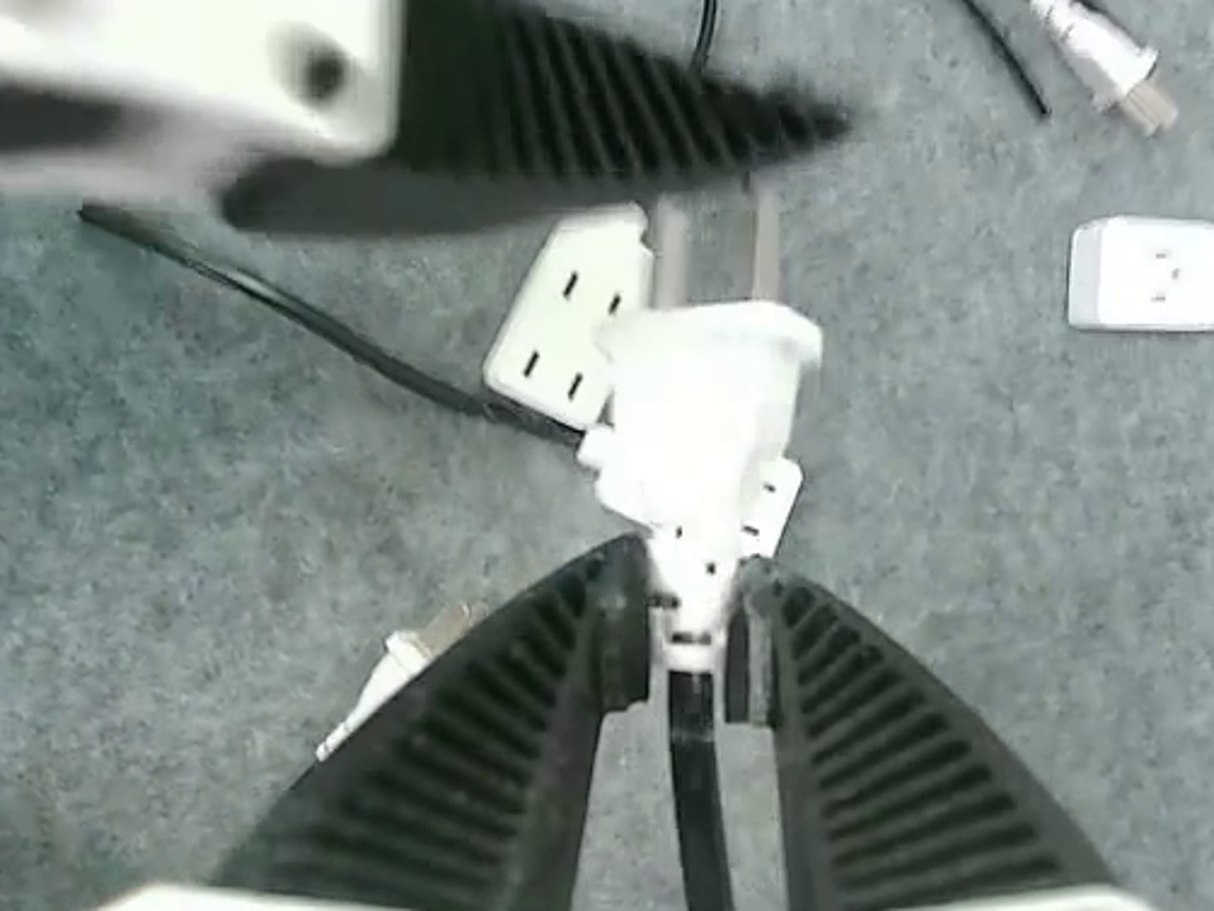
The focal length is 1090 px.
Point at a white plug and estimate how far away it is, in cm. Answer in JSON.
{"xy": [1140, 271], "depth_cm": 31.0}
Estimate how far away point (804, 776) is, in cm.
9.7
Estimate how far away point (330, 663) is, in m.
0.276
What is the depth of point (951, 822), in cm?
8.8
